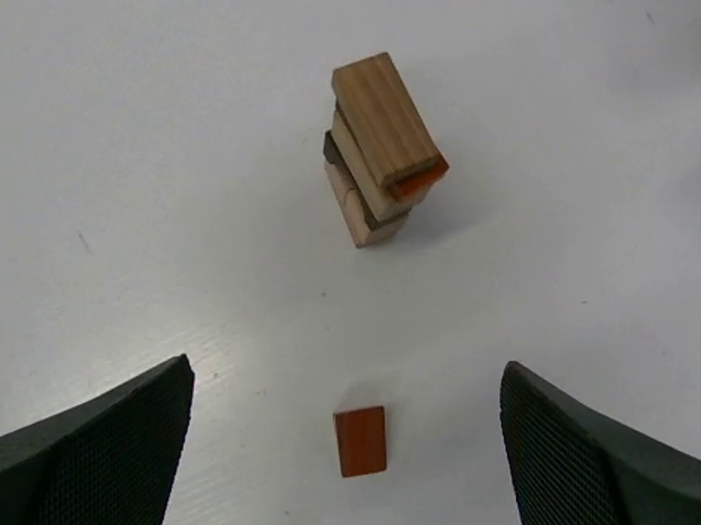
- If each object's y is its pixel distance from the top edge of the image, which is farther from zero, the wood block tower or the reddish-brown wood block at (x=360, y=428)?
- The reddish-brown wood block
- Which of the wood block tower or the reddish-brown wood block at (x=360, y=428) would a wiper moving upward from the image's bottom border reach sooner?
- The reddish-brown wood block
